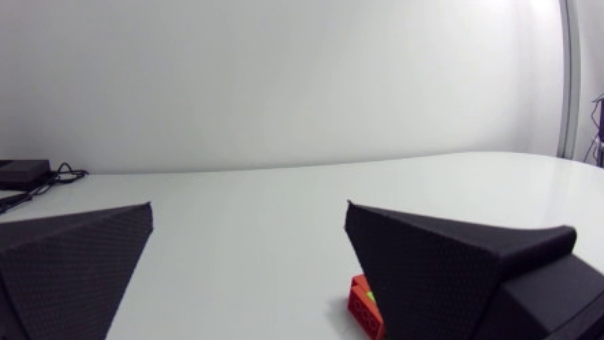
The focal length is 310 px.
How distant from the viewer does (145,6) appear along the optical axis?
1.959 feet

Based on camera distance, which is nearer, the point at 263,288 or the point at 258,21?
the point at 263,288

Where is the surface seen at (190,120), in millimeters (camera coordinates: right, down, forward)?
(-272, -119, 720)

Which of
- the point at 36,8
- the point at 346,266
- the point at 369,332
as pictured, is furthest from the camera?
the point at 36,8

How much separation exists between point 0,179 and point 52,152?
18.2cm

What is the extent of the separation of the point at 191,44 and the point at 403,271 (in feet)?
2.38

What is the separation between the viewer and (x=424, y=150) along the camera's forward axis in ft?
2.96

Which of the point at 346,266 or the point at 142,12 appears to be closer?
the point at 346,266

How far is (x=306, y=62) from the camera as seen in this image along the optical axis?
737mm

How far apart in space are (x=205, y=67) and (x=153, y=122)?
190 mm

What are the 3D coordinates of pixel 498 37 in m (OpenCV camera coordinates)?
(0.709, -0.418, 0.854)

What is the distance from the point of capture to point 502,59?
2.898ft

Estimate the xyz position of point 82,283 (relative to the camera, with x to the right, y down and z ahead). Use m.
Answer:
(-0.051, 0.030, 0.059)

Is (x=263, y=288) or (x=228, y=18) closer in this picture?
(x=263, y=288)

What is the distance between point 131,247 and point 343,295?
30.3 cm

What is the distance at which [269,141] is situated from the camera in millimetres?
783

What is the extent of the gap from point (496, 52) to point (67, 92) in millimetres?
1332

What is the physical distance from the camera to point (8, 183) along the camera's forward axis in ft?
1.69

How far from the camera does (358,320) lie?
29.9 cm

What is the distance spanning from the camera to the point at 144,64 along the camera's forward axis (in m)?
0.65

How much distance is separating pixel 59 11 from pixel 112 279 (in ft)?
2.75

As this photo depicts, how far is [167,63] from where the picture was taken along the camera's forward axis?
0.66 m

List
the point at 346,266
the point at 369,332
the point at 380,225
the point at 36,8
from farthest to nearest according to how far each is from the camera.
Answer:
the point at 36,8
the point at 346,266
the point at 369,332
the point at 380,225
